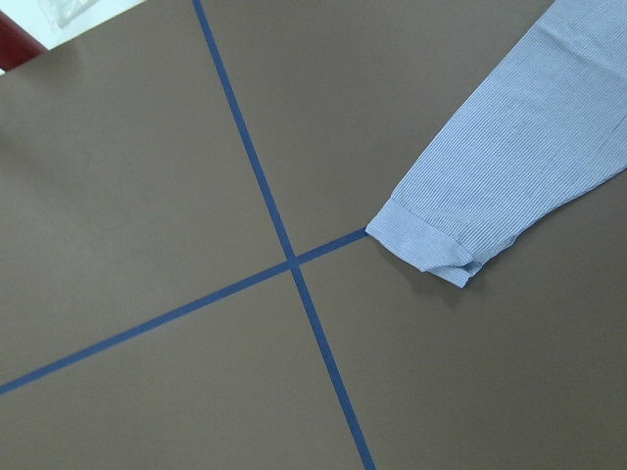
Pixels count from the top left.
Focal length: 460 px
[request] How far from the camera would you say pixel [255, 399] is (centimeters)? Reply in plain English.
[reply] Pixel [255, 399] appears at a camera distance of 46.6 cm.
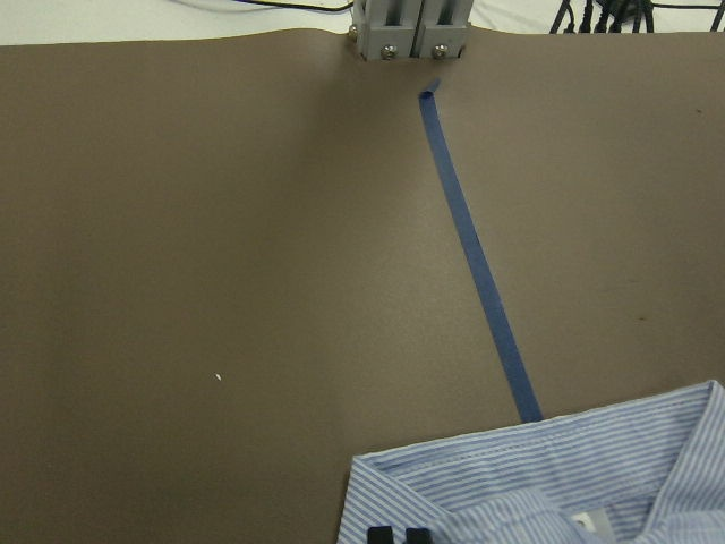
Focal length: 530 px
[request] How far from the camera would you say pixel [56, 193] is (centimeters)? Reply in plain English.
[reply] Pixel [56, 193] appears at a camera distance of 25.6 cm.
